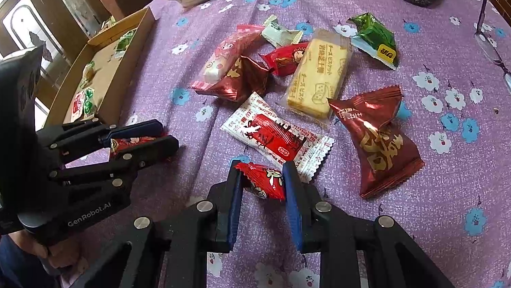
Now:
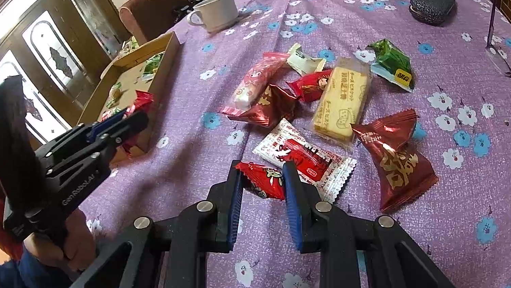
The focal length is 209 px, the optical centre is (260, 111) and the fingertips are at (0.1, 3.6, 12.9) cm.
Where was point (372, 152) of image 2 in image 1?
[351, 131]
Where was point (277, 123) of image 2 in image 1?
[247, 97]
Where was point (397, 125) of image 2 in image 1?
[379, 102]
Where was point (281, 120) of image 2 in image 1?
[251, 94]
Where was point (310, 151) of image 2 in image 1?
[281, 128]
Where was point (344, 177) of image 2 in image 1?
[320, 158]
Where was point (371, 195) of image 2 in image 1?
[350, 178]
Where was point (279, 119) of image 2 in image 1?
[249, 93]
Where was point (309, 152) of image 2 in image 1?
[281, 129]
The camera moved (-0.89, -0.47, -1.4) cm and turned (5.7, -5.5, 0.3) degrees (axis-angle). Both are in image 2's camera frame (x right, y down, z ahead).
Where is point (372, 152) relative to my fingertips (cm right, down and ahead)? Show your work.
Match in image 1: (351, 131)
Lens distortion: too large to triangulate
Depth ≈ 11.9 cm
Right of the camera ≈ 7.2 cm
Down from the camera ≈ 2.6 cm
From the fingertips = (right, down, depth) - fingertips = (7.2, 2.6, 11.9) - (0.1, 3.6, 12.9) = (7.1, -1.0, -1.0) cm
Between the fingers? no
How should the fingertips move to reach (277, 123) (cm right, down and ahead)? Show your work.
Match in image 1: (247, 97)
Lens distortion: small
With the camera's turn undone = (247, 97) rotated by (-5.7, 5.5, -0.3) degrees = (267, 118)
Parallax in x = 267 - 277 = -10 px
Pixels from centre = 267 - 260 = 7 px
Depth = (focal length × move right - pixels from centre × move ahead) / parallax = (209 × (-0.89) - 7 × (-1.4)) / (-10) = (-186.01 - (-9.8)) / (-10) = -176.21 / (-10) = 17.6 cm
Right of the camera = (x - centre x) × depth / focal length = (277 - 260) × 17.6 / 209 = 1.4 cm
Down from the camera = (y - centre y) × depth / focal length = (123 - 111) × 17.6 / 209 = 1.0 cm
From the fingertips = (right, down, depth) - fingertips = (1.4, 1.0, 17.6) - (0.1, 3.6, 12.9) = (1.3, -2.6, 4.7) cm
Between the fingers? no
